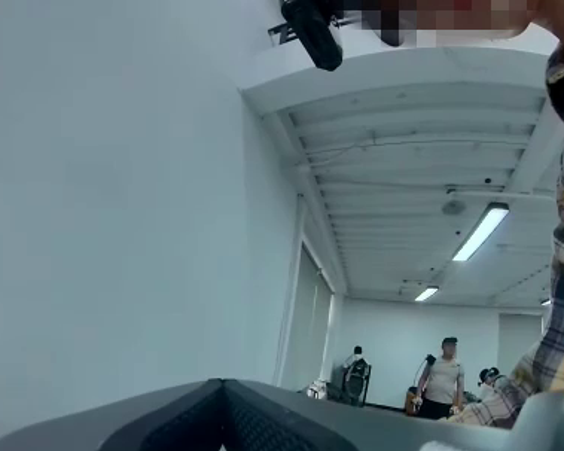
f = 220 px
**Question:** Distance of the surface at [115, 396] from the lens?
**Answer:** 39 cm.

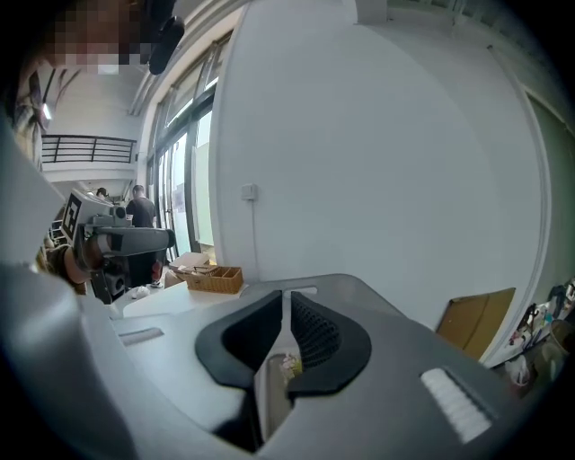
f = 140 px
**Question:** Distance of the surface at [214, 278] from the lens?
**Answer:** 58 cm.

